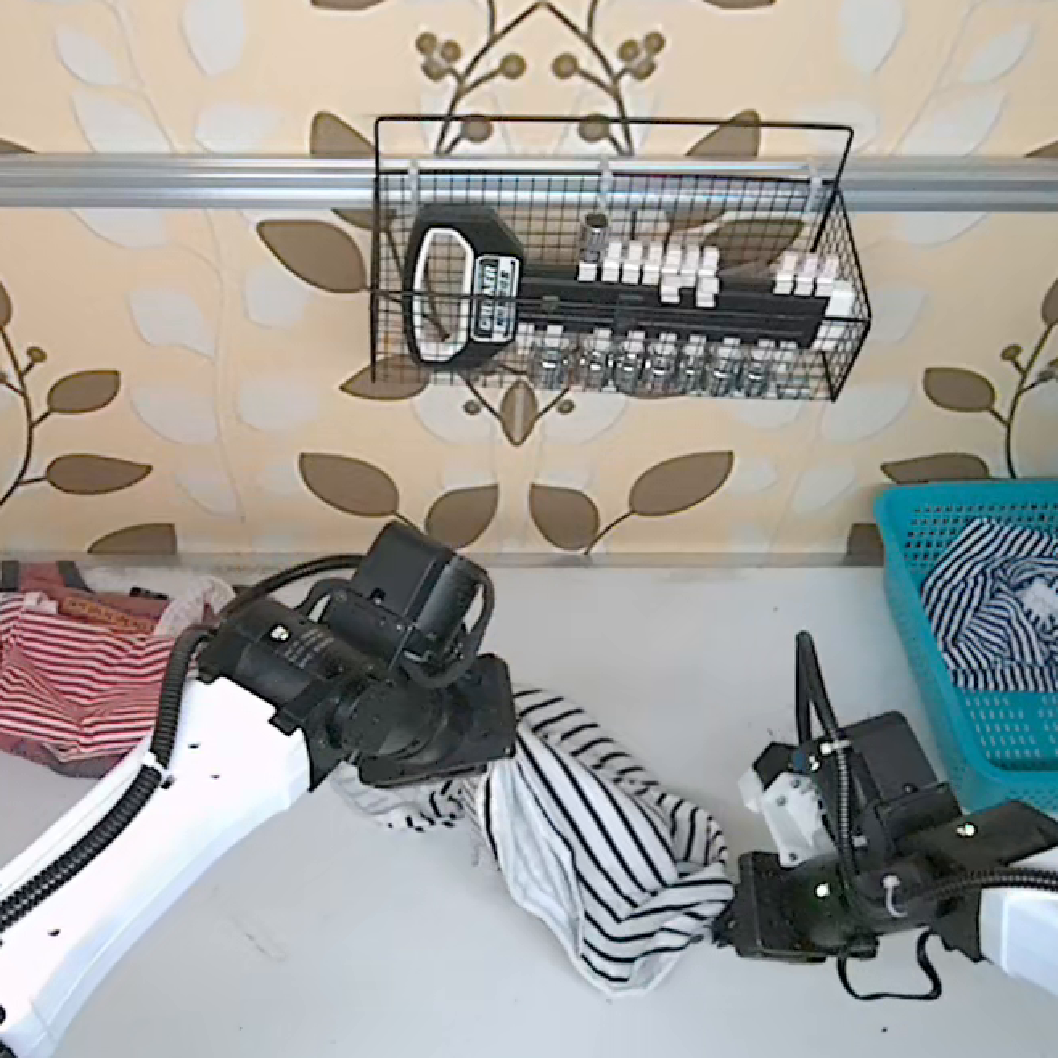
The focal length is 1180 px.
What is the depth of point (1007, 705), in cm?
111.6
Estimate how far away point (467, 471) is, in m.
1.181
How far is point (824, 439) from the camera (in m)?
1.146
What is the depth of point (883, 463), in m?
1.164
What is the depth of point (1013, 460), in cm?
117.4
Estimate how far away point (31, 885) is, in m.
0.473
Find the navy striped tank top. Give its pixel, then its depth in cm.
(1010, 610), 113.8 cm
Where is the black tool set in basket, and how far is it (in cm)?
(603, 307), 85.1 cm
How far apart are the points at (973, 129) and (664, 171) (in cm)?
24.3
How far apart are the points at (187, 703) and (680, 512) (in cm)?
79.1
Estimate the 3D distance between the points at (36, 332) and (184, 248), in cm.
17.2
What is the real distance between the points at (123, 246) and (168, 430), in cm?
19.1
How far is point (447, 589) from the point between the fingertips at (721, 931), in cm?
39.3
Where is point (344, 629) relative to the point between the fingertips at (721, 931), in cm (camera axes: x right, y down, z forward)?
-25.5, -21.0, -25.5
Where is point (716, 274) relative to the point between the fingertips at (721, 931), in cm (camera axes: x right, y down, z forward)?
-1.1, -47.1, -3.2
